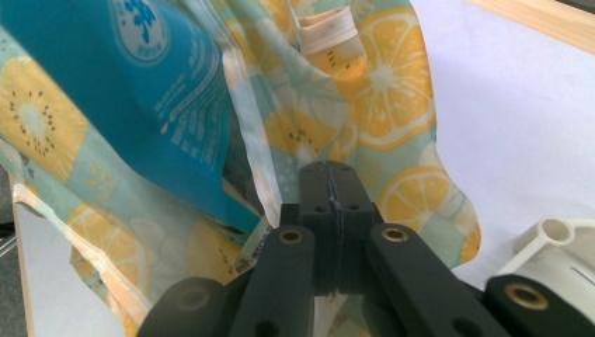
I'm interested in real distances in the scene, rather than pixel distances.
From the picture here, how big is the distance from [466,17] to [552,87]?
11.0cm

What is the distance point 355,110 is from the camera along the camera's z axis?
0.140 m

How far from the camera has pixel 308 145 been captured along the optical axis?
12.4 cm

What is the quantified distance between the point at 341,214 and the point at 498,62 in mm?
276

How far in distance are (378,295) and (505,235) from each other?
184 mm

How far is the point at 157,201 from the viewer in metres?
0.089

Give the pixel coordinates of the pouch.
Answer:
[162, 84]

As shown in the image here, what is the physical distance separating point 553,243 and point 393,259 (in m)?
0.155

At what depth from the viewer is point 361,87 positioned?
0.458 feet

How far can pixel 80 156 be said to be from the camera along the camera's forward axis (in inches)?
3.47

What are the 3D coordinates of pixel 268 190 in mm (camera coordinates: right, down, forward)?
(-9, 7, 93)

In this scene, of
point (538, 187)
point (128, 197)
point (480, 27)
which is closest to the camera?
point (128, 197)

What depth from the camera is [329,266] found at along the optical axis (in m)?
0.080

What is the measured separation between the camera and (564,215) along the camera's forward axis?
201 mm

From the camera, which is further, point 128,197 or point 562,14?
point 562,14

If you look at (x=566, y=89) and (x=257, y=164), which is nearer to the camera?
(x=257, y=164)

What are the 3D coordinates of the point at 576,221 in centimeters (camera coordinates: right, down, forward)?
(15.2, 2.9, 16.4)

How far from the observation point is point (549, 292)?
2.17 inches
